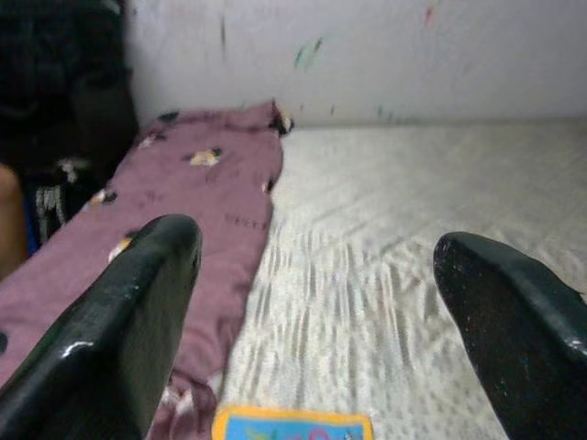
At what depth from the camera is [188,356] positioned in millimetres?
492

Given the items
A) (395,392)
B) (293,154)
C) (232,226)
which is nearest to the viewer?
(395,392)

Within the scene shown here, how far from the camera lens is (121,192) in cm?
96.2

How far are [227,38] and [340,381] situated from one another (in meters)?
1.218

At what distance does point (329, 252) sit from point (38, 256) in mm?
588

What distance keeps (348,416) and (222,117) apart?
1127mm

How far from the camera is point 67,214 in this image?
1244 millimetres

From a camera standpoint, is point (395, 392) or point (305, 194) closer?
point (395, 392)

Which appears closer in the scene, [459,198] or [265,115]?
[459,198]

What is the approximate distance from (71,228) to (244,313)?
504 millimetres

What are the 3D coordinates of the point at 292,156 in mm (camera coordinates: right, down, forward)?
(-10, -200, 1192)

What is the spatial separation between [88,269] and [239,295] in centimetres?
30.8

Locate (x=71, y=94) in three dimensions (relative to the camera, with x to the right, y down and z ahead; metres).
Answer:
(-0.638, -0.356, 1.068)

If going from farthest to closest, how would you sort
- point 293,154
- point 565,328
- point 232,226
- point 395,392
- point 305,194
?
point 293,154 → point 305,194 → point 232,226 → point 395,392 → point 565,328

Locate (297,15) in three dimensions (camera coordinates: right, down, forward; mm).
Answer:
(8, -693, 1265)

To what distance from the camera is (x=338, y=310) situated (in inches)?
23.50

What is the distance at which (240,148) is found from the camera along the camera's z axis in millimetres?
1166

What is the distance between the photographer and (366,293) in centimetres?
62.5

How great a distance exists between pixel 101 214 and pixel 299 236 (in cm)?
47.7

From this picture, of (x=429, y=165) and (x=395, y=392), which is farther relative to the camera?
(x=429, y=165)

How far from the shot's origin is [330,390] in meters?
0.476

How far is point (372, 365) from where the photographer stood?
504mm

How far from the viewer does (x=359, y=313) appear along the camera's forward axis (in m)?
0.586
